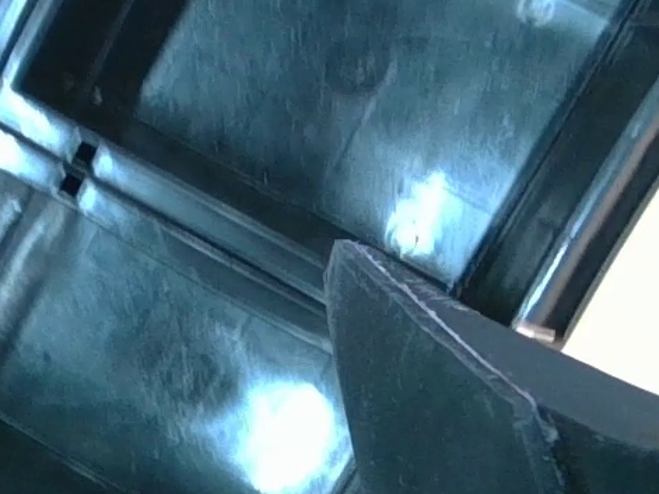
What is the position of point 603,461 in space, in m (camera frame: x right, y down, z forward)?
(0.019, 0.015, 0.073)

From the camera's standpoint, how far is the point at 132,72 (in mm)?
300

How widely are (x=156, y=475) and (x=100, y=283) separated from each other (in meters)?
0.072

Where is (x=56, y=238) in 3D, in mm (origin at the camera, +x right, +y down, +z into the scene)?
(-96, -2, 309)

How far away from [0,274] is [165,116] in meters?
0.083

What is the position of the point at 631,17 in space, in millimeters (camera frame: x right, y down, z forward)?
(88, -70, 295)

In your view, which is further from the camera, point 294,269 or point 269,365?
point 269,365

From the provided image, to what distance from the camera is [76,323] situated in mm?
316

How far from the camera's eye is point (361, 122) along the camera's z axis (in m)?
0.306

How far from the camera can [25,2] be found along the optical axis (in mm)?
217

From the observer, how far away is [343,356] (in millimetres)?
142

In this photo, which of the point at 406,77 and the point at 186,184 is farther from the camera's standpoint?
the point at 406,77

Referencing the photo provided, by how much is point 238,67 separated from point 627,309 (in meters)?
0.147

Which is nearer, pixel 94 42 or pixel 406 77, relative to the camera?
pixel 94 42

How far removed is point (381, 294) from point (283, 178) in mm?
188

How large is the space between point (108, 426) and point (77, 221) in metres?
0.075

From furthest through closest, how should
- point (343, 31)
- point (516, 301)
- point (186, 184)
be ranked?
point (343, 31)
point (516, 301)
point (186, 184)

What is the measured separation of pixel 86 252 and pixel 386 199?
0.342 feet

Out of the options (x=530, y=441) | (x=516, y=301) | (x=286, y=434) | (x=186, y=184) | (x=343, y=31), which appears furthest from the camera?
(x=286, y=434)

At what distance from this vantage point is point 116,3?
11.22 inches

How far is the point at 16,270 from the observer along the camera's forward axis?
31.1cm

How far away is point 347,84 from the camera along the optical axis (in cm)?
30.4

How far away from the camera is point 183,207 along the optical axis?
9.14 inches
